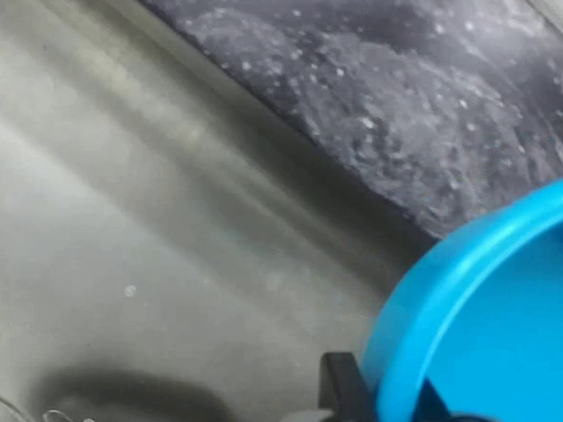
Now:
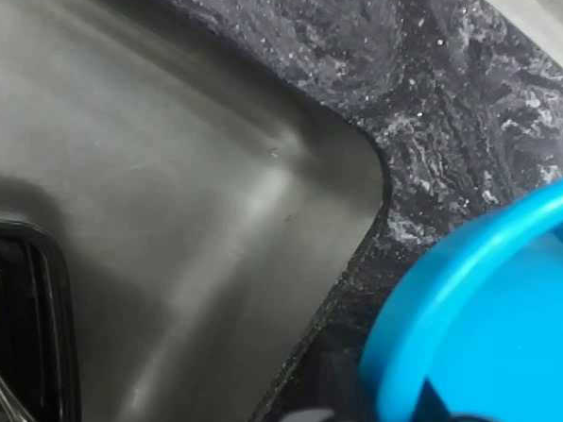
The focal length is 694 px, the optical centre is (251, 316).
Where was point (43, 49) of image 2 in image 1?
[262, 264]
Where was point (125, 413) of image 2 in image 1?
out of view
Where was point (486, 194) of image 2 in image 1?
out of view
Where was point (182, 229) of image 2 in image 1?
out of view
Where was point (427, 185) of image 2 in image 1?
out of view
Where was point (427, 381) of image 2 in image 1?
on the gripper
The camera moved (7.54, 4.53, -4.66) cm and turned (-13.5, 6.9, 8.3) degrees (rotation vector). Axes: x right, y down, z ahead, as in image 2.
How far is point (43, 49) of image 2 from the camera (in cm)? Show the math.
Match in image 1: (262, 264)
Lens distortion: small
With the camera's turn undone = (262, 264) rotated by (13.5, -6.9, -8.3) degrees = (156, 98)
Parallax in x = 156 - 43 = 113 px
Pixels from centre = 156 - 251 = -95 px
Depth = (focal length * move right - pixels from centre * move ahead) / parallax = (694 * 7.54 - (-95) * (-4.66)) / 113 = (5232.76 - 442.7) / 113 = 4790.06 / 113 = 42.4 cm
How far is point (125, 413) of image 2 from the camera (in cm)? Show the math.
Match in image 1: out of view, so can't triangulate
Estimated depth: about 55.2 cm
